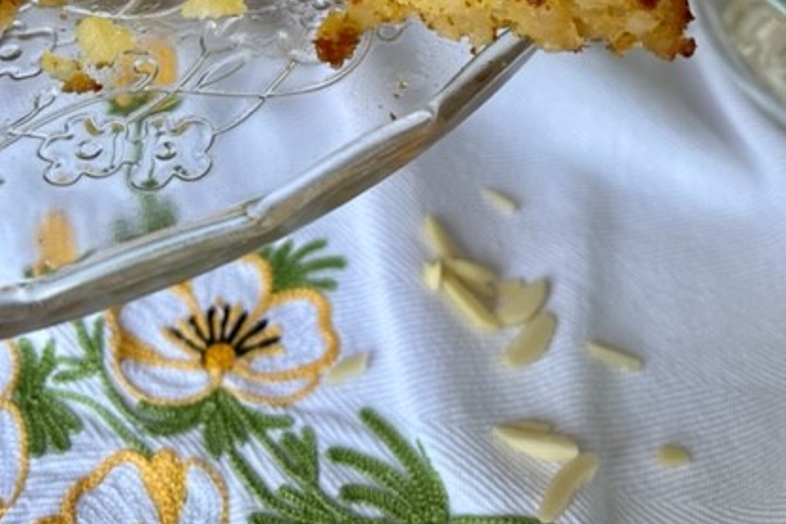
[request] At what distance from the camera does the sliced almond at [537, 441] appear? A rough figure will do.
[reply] The range from the camera to the sliced almond at [537, 441] is 32 cm.
